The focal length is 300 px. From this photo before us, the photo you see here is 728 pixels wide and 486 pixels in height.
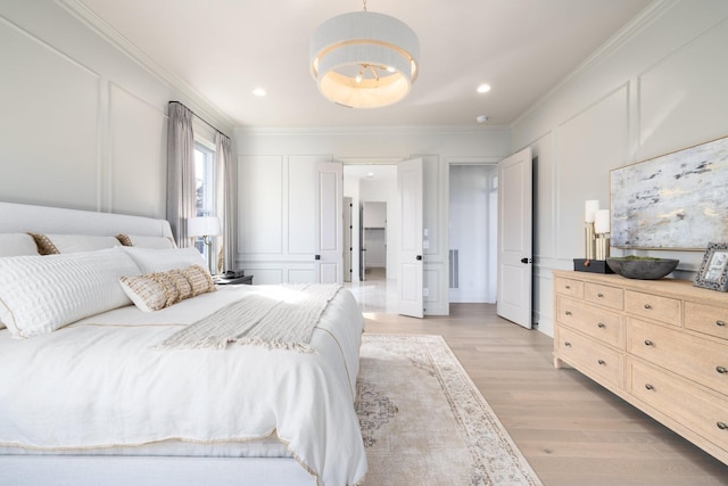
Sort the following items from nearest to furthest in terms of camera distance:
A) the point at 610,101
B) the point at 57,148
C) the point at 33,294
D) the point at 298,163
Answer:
1. the point at 33,294
2. the point at 57,148
3. the point at 610,101
4. the point at 298,163

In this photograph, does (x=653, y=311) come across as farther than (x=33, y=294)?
Yes

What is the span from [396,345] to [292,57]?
312 centimetres

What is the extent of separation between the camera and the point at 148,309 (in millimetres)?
1694

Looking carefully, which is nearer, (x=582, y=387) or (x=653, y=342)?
(x=653, y=342)

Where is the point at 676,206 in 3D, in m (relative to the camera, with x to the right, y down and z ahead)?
(2.16, -0.25, 2.05)

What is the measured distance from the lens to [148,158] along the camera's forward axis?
2945mm

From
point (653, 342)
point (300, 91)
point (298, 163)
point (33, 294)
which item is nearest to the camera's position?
point (33, 294)

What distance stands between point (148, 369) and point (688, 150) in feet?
10.6

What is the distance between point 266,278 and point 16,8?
3.60 m

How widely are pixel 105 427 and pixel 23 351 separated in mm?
440

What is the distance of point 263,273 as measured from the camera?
4773mm

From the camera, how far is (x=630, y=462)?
5.21 feet

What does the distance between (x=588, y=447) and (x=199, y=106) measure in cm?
489

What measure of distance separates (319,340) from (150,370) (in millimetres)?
611

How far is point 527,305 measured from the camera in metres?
3.90

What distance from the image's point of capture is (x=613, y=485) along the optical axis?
4.72 ft

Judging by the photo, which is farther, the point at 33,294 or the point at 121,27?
the point at 121,27

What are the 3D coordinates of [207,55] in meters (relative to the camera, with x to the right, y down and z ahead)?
(-1.50, -1.80, 2.86)

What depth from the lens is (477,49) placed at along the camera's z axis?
2.75m

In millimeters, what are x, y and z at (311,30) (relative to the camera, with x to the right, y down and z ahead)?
(-446, -1794, 2508)

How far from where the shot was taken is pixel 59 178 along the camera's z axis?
215 centimetres

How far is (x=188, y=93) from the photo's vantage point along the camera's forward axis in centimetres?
351
